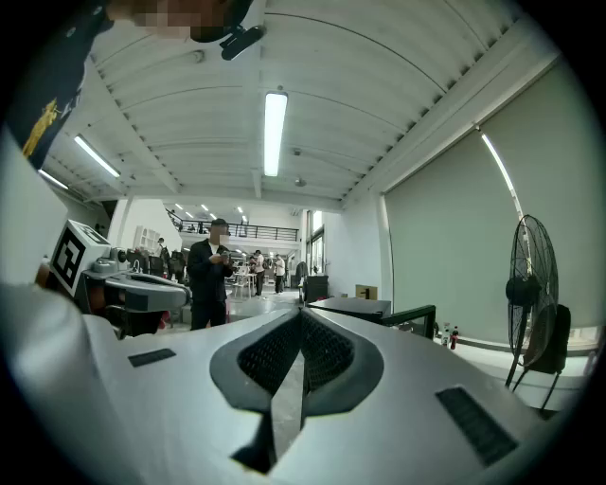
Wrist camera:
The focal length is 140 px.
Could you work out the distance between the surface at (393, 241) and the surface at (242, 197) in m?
Looks like 2.89 metres.

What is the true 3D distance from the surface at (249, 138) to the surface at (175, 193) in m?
roughly 2.21 metres

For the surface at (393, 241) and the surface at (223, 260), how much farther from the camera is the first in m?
That's about 0.72 metres.

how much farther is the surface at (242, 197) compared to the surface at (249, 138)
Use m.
Looks like 1.17 metres.

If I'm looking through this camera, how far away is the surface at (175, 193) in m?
Maybe 2.36 metres.

